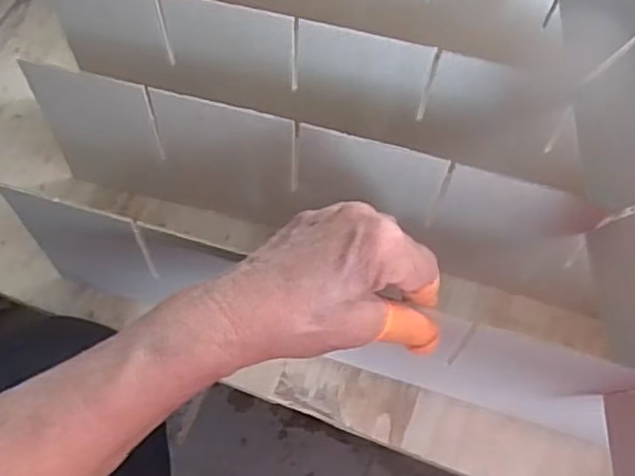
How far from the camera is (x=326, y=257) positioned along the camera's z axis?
293 millimetres

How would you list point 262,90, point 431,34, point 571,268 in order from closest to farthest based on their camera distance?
point 571,268
point 262,90
point 431,34

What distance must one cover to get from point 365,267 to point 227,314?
6.6cm

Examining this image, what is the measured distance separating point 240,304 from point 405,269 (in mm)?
80

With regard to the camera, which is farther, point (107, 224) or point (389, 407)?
point (389, 407)

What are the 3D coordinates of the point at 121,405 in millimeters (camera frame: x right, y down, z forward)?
(-83, 71, 269)

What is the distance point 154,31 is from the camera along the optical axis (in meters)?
0.472

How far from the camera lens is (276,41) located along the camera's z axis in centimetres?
44.8

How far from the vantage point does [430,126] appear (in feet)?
1.595

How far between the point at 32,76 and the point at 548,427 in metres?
0.425

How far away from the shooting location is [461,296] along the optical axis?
1.592ft

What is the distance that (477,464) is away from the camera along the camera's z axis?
43.7cm

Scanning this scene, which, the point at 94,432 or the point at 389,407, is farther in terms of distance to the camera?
the point at 389,407

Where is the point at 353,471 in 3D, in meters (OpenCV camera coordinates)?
(0.042, 0.273, 0.745)

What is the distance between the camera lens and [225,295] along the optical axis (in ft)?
0.952

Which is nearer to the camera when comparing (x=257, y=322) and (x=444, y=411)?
(x=257, y=322)

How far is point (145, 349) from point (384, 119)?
28.8 cm

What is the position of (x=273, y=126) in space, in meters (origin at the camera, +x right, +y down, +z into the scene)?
(-0.027, -0.070, 0.399)

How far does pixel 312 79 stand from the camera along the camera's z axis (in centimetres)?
47.8

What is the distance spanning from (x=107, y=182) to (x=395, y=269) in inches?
11.88

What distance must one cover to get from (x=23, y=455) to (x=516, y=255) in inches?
12.88

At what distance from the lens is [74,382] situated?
273 millimetres

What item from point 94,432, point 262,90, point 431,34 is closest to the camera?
point 94,432
